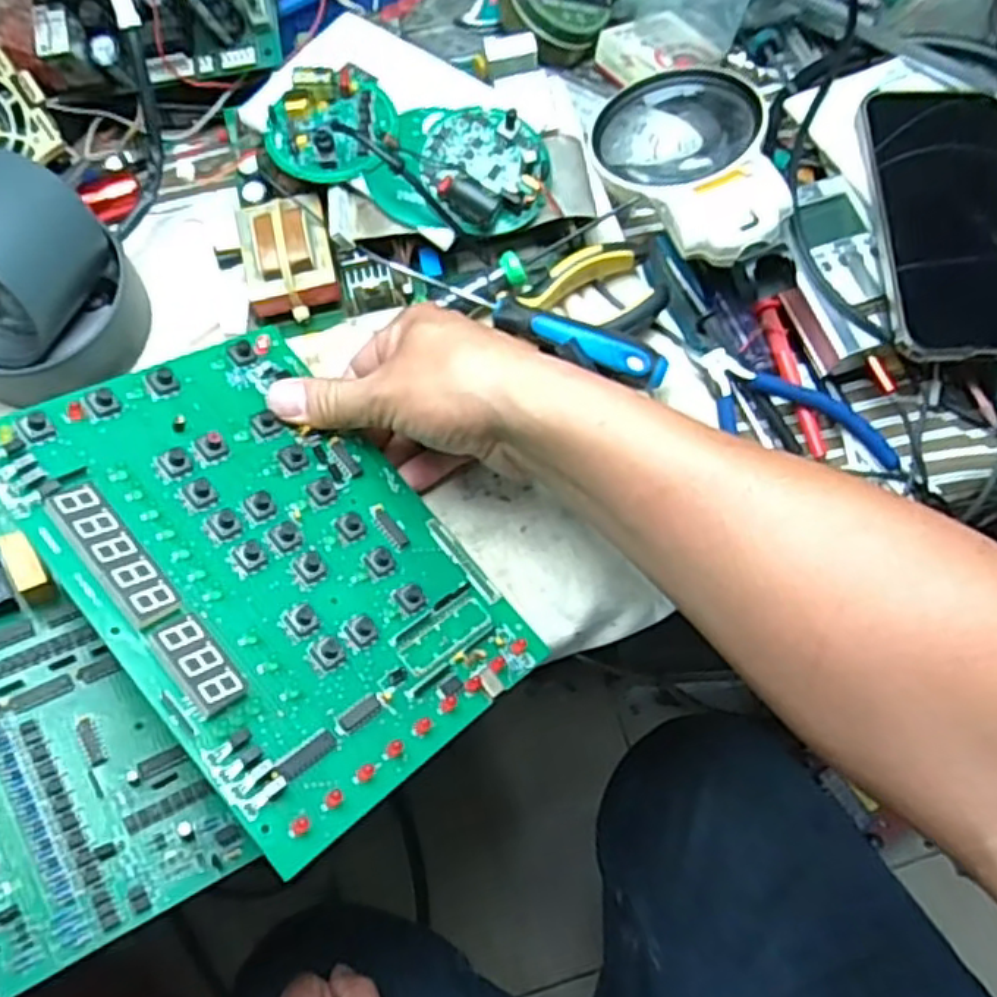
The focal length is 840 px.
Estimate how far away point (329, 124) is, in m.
0.44
